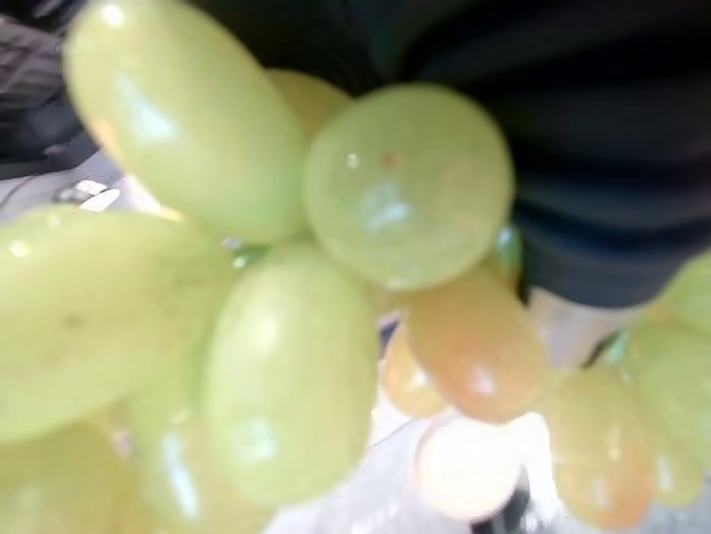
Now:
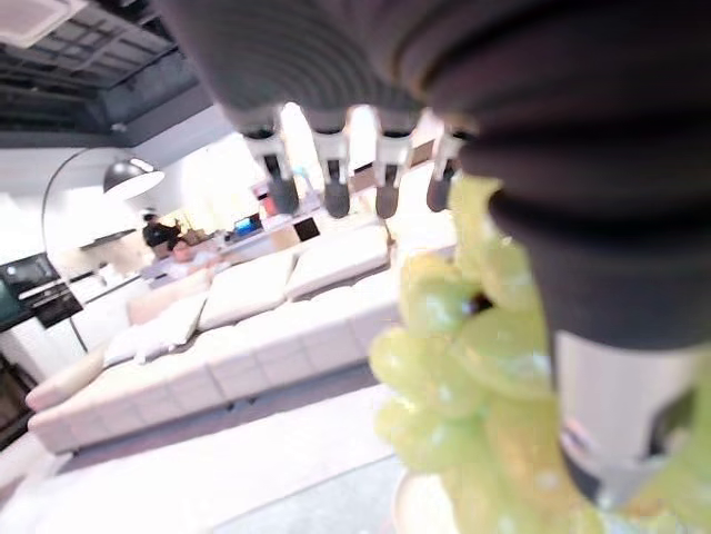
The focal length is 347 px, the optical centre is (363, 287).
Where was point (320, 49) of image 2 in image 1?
moved
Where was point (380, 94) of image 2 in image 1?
moved
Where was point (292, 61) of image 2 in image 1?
moved
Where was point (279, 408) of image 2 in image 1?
hidden
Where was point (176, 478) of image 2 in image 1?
out of view
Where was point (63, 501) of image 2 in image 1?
out of view
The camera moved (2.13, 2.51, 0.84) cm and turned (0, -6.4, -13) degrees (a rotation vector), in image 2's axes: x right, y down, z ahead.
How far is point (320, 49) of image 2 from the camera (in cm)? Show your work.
Same point in image 1: it moved, so can't triangulate
Depth ≈ 6.2 cm
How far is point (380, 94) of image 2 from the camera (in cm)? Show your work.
Same point in image 1: it moved, so can't triangulate
Depth ≈ 7.7 cm
